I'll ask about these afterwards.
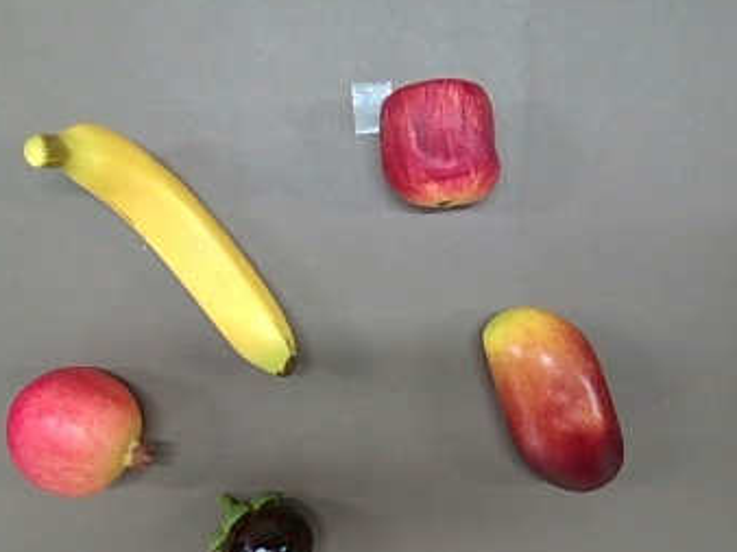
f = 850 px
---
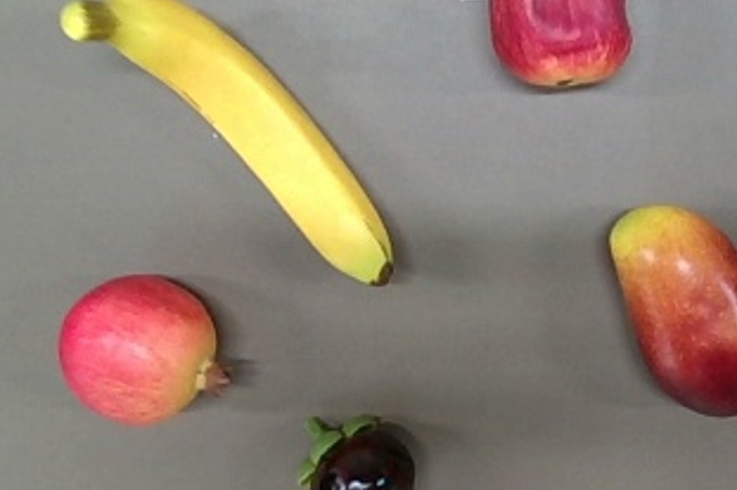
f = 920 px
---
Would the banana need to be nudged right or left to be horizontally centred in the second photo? Right
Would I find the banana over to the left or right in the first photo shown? Left
